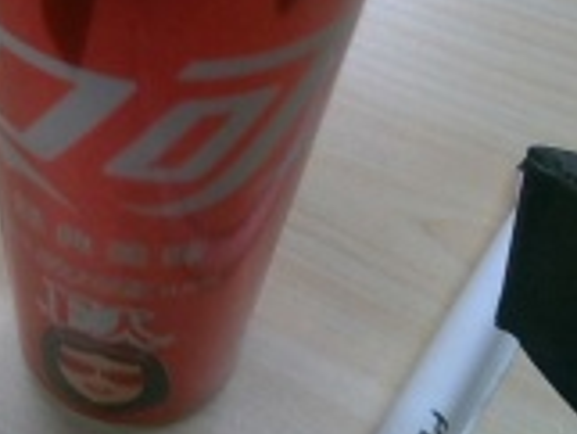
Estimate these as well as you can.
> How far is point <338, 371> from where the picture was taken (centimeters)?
21.0
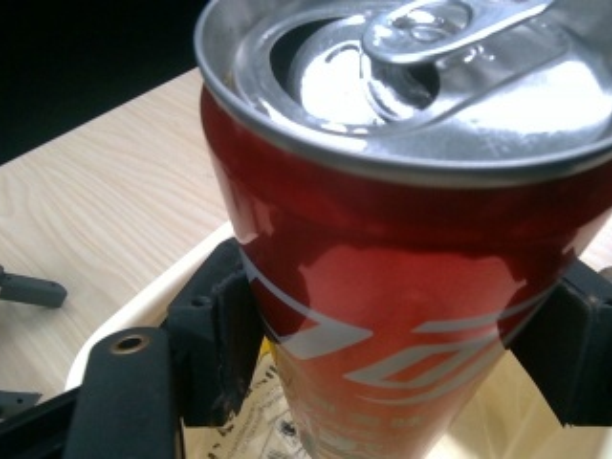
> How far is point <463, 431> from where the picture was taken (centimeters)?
24.4
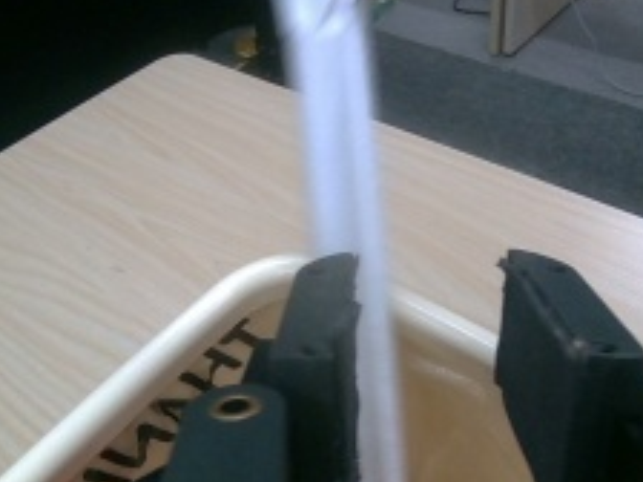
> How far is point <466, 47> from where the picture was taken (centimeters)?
172.7
